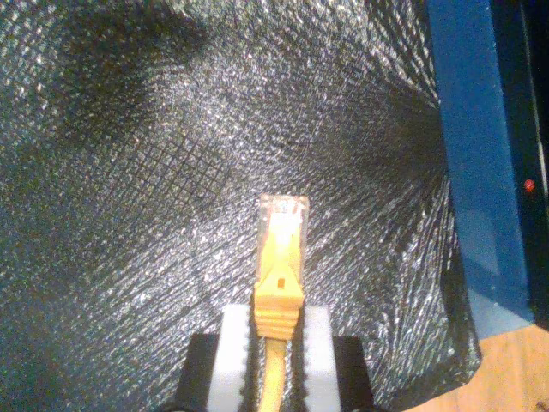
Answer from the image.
Input: What distance is the point at (515, 101) from the camera at?
[A] 49.7 cm
[B] 24.7 cm
[C] 12.3 cm
Output: [A]
Input: Looking at this photo, what's the depth of the point at (27, 136)?
[A] 38.7 cm
[B] 16.2 cm
[C] 25.0 cm
[D] 59.7 cm
Output: [A]
Input: Where along the depth axis is the point at (355, 77), counting from the camera?
[A] 20.4 cm
[B] 43.6 cm
Output: [B]
Input: The point at (358, 128) — depth?
[A] 71.3 cm
[B] 44.1 cm
Output: [B]
Input: dist the point at (358, 128) to the point at (27, 136)?
[A] 38.6 cm
[B] 25.7 cm
Output: [B]
